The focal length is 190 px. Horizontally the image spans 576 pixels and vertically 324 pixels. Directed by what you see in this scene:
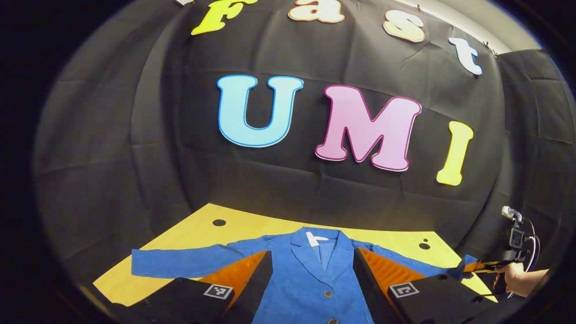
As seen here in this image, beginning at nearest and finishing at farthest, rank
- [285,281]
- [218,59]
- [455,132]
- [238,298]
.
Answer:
[238,298] < [285,281] < [455,132] < [218,59]

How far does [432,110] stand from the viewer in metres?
0.545

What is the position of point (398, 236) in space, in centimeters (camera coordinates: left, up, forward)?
(-46.9, -36.5, 63.4)

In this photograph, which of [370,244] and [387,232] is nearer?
[370,244]

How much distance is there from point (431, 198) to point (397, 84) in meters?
0.561

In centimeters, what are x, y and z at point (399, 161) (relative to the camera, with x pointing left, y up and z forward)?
(-41.4, 0.8, 60.2)

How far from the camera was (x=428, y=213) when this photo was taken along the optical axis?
62.5 cm

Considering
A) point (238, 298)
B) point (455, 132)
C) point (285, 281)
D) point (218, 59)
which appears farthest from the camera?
point (218, 59)

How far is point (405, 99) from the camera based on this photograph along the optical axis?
552 mm

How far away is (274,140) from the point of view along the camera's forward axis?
2.278 ft

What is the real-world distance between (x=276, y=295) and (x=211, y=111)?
0.770 metres

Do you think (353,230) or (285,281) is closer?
(285,281)

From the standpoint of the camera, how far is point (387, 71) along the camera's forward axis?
557 millimetres

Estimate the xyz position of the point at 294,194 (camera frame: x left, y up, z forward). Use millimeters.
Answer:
(-25, -149, 730)

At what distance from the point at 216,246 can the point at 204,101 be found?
0.652 metres

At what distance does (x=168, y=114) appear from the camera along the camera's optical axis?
0.751m

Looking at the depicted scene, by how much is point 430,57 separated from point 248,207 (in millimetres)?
1130

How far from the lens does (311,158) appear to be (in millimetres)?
682

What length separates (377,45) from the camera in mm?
541

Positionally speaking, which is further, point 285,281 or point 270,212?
point 270,212

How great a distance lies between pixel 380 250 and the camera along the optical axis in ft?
1.697

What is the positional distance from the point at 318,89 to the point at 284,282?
0.708 meters

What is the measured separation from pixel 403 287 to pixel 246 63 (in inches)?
32.64
